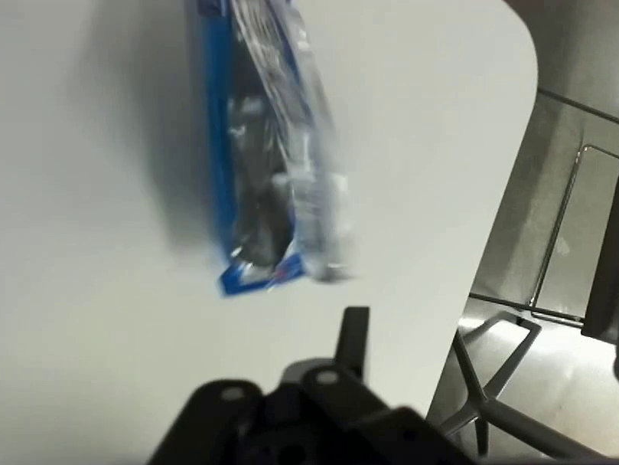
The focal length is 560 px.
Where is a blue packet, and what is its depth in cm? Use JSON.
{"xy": [262, 153], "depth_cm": 24.0}
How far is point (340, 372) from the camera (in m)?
0.123
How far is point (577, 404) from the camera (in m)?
2.067
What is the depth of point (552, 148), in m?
1.709
